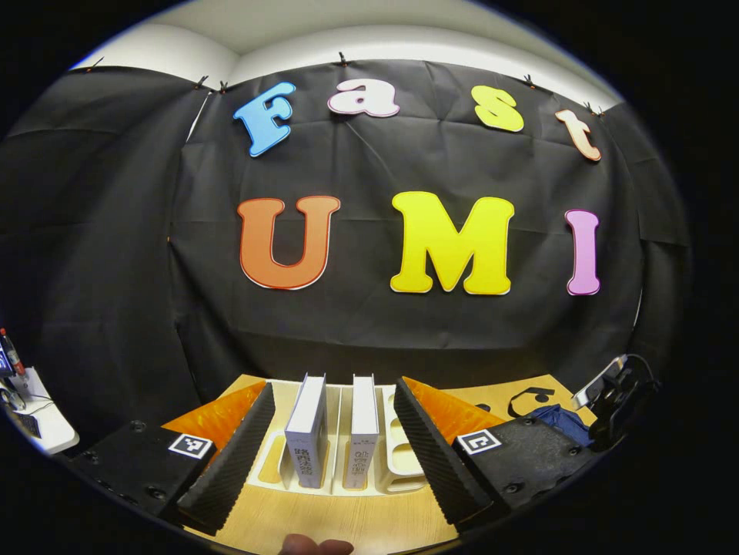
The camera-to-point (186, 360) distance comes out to 23.9 inches.
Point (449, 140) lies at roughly 22.8 inches from the camera.
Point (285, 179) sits 23.4 inches from the camera.
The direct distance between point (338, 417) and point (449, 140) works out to 32.4 inches.
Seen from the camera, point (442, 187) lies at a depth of 22.8 inches.
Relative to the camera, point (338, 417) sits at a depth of 15.2 inches.
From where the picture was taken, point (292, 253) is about 23.7 inches away.
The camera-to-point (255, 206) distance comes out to 23.1 inches.
